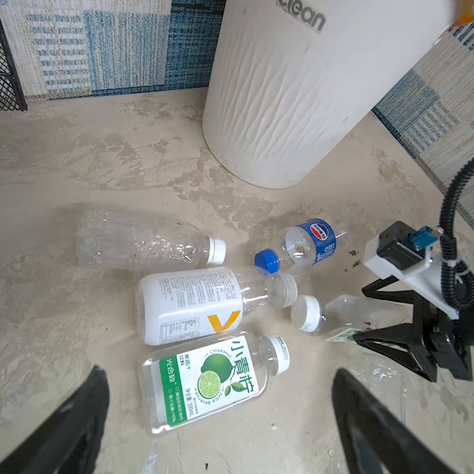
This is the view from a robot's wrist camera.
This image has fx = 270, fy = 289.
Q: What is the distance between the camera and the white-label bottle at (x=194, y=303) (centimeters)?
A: The white-label bottle at (x=194, y=303) sits about 25.5 cm away.
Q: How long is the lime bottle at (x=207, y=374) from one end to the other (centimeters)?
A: Somewhere around 15.2 cm.
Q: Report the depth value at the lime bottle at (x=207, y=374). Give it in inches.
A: The depth is 10.1 in.
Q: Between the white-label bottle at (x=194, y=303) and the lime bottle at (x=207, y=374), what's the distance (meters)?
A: They're about 0.066 m apart.
